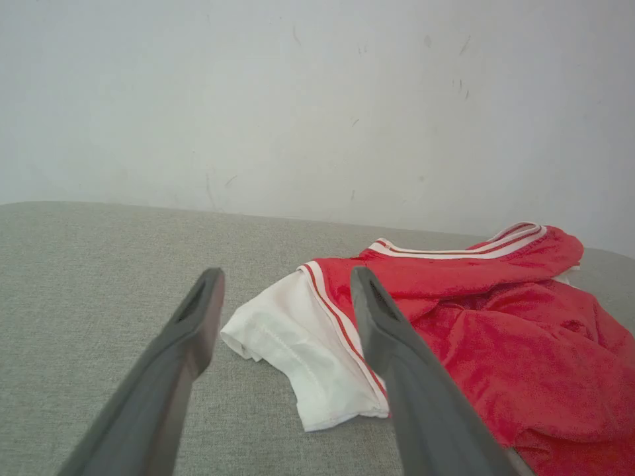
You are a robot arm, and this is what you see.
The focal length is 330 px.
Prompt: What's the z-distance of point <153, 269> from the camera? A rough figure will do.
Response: About 29 cm.

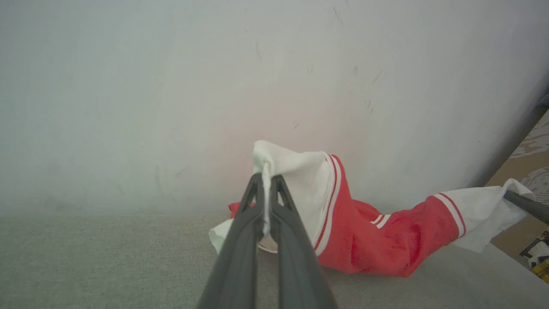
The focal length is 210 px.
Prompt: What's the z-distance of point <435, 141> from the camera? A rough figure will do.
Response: About 62 cm.

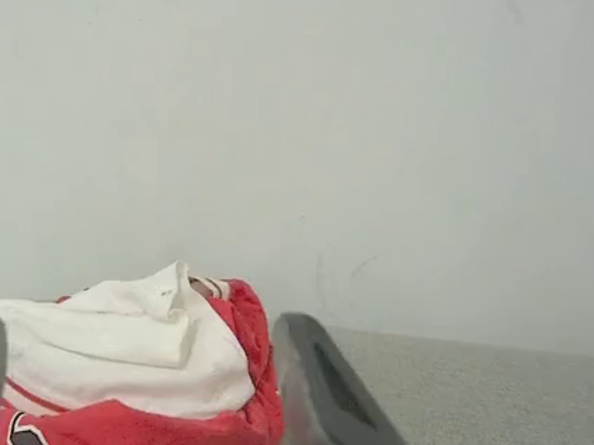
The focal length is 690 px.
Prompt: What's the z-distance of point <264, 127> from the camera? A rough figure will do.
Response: About 62 cm.

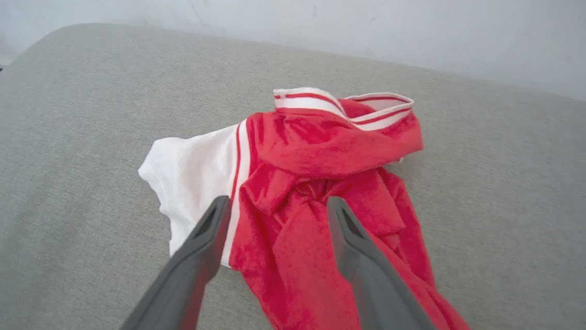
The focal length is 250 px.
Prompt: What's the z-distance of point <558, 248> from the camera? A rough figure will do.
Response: About 24 cm.

